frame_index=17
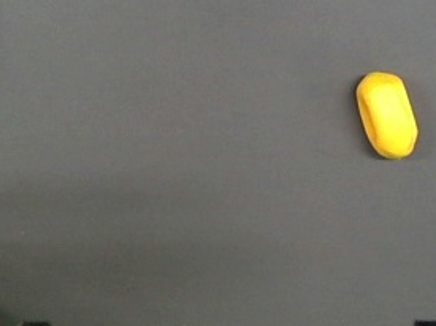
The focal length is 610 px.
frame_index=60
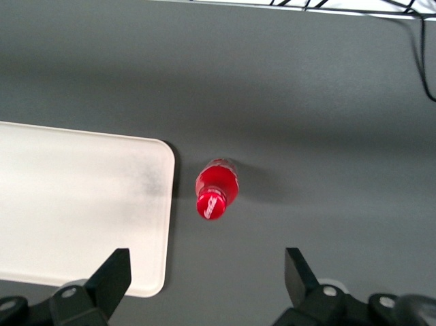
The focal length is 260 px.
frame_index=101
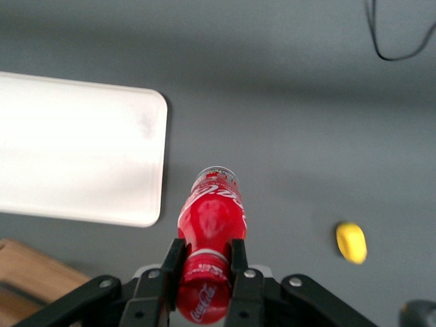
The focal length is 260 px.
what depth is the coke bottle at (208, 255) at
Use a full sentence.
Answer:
The photo places the coke bottle at (208, 255) at a depth of 13.0 centimetres.
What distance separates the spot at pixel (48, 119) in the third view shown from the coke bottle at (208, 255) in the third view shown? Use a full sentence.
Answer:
Taking depth into account, the spot at pixel (48, 119) in the third view shown and the coke bottle at (208, 255) in the third view shown are 50.2 centimetres apart.
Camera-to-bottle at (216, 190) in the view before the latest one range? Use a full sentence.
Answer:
The distance between the lens and the bottle at (216, 190) in the view before the latest one is 24.6 centimetres.
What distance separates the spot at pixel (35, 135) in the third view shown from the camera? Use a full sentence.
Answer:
Seen from the camera, the spot at pixel (35, 135) in the third view shown lies at a depth of 49.8 centimetres.
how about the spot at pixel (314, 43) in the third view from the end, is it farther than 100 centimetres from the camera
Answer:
no
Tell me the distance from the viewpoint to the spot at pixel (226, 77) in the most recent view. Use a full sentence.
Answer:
From where the picture was taken, the spot at pixel (226, 77) in the most recent view is about 48.3 centimetres away.
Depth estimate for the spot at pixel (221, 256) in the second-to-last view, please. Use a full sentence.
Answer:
The photo places the spot at pixel (221, 256) in the second-to-last view at a depth of 43.8 centimetres.
